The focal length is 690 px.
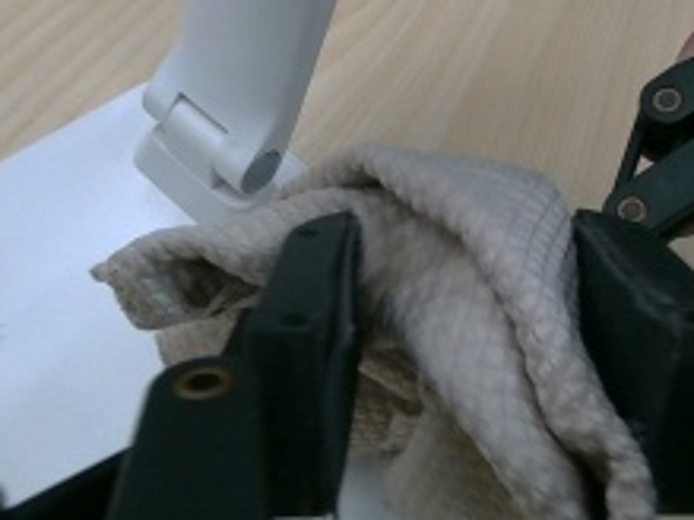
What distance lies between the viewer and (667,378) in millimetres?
70

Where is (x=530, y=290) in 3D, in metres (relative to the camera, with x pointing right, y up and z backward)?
(0.023, -0.004, -0.083)

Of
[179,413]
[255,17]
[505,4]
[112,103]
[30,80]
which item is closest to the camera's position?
[179,413]

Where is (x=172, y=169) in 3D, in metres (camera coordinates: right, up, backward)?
(-0.047, 0.025, -0.192)

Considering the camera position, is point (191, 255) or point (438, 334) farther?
point (191, 255)

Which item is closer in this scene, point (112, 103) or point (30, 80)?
point (112, 103)

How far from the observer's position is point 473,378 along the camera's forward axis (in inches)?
3.26

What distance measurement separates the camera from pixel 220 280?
0.120 meters

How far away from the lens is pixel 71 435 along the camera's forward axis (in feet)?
0.529

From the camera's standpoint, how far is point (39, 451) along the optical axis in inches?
6.26

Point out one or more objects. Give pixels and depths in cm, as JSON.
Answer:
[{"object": "beige waffle-weave cloth", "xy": [467, 299], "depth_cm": 9.0}]

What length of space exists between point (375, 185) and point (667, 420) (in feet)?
0.186

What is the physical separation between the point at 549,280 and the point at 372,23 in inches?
8.72

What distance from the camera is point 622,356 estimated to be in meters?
0.080

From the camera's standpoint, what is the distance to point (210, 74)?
16.9 centimetres

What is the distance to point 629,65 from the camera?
294 mm

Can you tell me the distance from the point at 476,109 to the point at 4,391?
18.3 centimetres

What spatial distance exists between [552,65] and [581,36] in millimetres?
31
